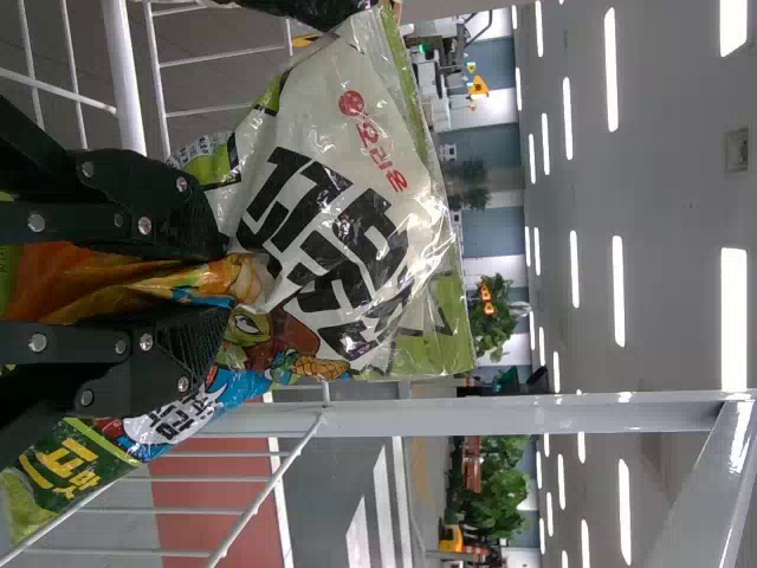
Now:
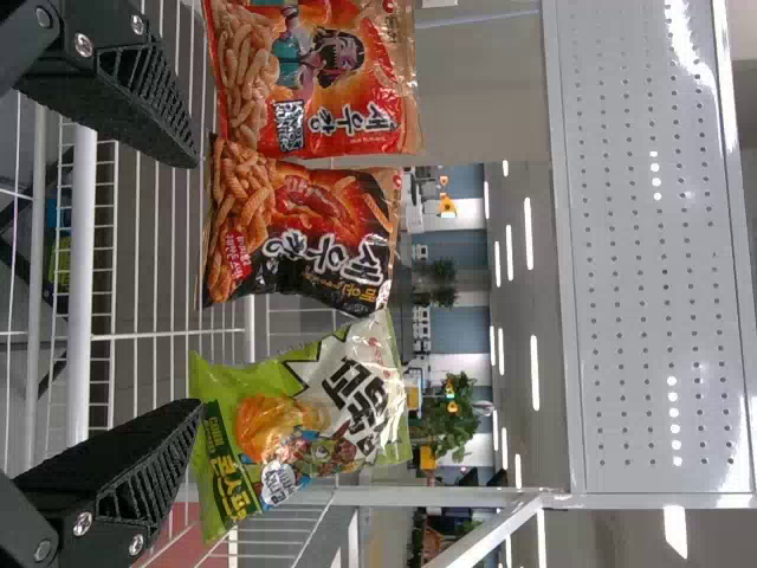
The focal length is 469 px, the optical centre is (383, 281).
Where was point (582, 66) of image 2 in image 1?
out of view
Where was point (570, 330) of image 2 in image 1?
out of view
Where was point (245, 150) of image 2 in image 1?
out of view
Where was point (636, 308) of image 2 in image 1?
out of view
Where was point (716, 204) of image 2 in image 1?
out of view
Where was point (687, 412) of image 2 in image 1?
out of view
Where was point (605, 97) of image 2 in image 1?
out of view
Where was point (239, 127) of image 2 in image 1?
out of view
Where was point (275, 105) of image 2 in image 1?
out of view
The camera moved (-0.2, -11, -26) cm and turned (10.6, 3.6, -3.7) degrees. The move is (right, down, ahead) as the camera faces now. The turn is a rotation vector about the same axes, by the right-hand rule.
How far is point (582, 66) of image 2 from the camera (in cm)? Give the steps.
Same point in image 1: out of view, so can't triangulate
Estimated depth ≈ 50.7 cm
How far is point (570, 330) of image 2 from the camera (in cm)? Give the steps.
Same point in image 1: out of view, so can't triangulate
Estimated depth ≈ 48.4 cm
